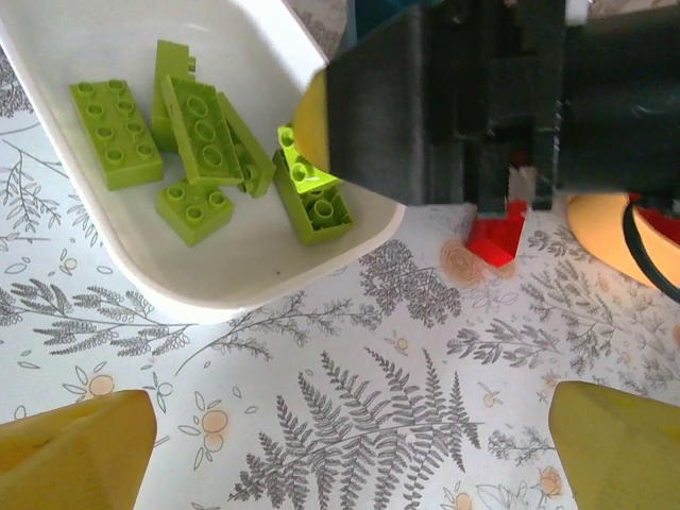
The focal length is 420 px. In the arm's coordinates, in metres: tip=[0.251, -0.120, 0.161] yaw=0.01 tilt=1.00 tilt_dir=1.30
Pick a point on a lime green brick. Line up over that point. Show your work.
Lime green brick: at (129, 156)
Spot straight below the gripper: (238, 447)
Gap right in the image ≈ -0.082 m
Gap up in the image ≈ 0.146 m
Image right, in the arm's axes = (cos(yaw), sin(yaw)) = (cos(0.01), sin(0.01)) = (1.000, 0.010)
Image up, in the arm's axes = (-sin(yaw), cos(yaw)) = (-0.010, 1.000)
Move = gap right × image right + gap up × image up = -0.082 × (1.000, 0.010) + 0.146 × (-0.010, 1.000) = (-0.083, 0.145) m
New position = tip + move = (0.251, -0.120) + (-0.083, 0.145) = (0.168, 0.025) m
Distance to move = √((-0.083)² + 0.145²) = 0.167 m
Already lined up (within 0.02 m)? 0.167 ≥ 0.02, so no
